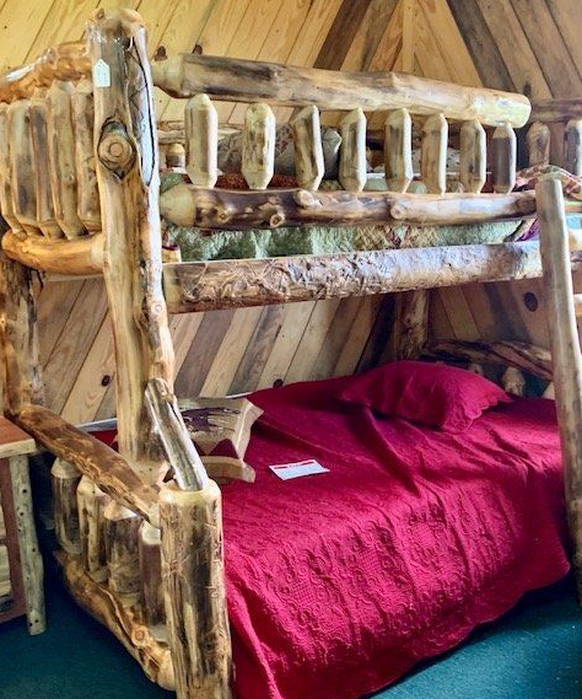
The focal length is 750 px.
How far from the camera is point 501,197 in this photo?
6.96ft

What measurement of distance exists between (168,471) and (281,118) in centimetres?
177

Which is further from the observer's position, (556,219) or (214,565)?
(556,219)

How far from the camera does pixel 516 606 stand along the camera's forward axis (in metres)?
2.11

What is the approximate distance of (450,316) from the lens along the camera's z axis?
3.26 metres

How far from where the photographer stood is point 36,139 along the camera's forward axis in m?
1.77

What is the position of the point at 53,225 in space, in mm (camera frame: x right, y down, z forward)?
(-574, -300, 1808)

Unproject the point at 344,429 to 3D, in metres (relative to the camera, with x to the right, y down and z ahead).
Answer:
(0.18, 0.27, 2.50)

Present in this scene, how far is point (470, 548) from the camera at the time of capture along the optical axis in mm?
1947

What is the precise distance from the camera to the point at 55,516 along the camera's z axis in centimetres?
200

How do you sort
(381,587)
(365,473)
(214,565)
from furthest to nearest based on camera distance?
(365,473)
(381,587)
(214,565)

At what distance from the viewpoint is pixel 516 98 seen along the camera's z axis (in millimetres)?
2082

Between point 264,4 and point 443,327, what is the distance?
151cm

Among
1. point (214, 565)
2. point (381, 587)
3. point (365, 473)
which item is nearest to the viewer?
point (214, 565)

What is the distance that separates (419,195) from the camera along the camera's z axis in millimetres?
1952

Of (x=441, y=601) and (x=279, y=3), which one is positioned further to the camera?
(x=279, y=3)

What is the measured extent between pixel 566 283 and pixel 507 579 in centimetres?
83

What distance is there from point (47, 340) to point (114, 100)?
49.7 inches

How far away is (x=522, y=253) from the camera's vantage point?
226cm

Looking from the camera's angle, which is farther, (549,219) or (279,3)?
(279,3)

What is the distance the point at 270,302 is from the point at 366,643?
32.0 inches

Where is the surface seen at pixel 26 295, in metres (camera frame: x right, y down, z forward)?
(-0.77, -0.16, 2.18)

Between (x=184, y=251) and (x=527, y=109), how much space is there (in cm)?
110
